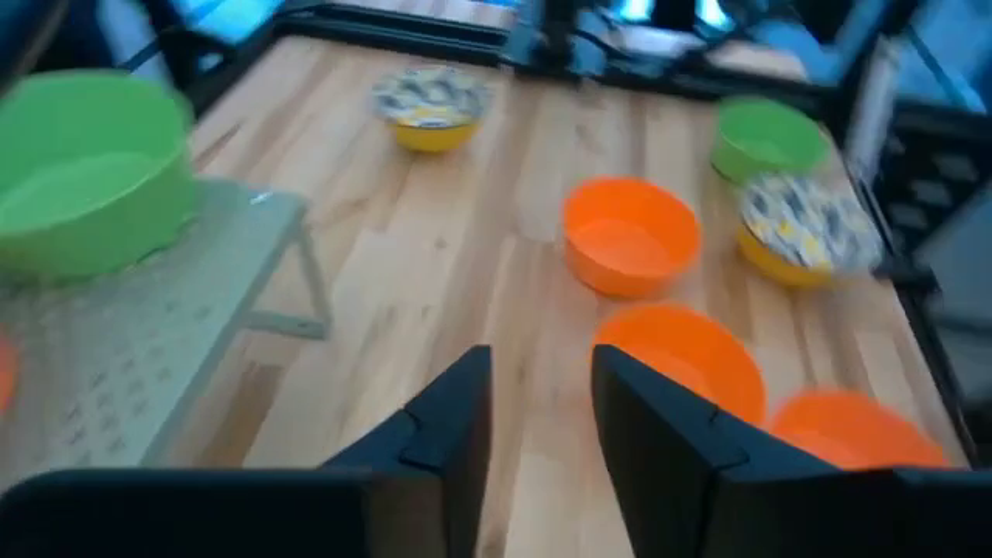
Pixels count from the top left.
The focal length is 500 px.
Which way, and how far, should the hand shift sideways to be centered on the green bowl at (98, 185)?
A: right: 224 millimetres
B: left: 224 millimetres
=> B: left: 224 millimetres
Need depth of the green bowl at (98, 185) from the camera.
A: 583 millimetres
B: 392 millimetres
C: 178 millimetres
D: 264 millimetres
=> D: 264 millimetres
in the cam frame, jaws up or down toward the green bowl at (98, 185)
A: down
B: up
=> B: up
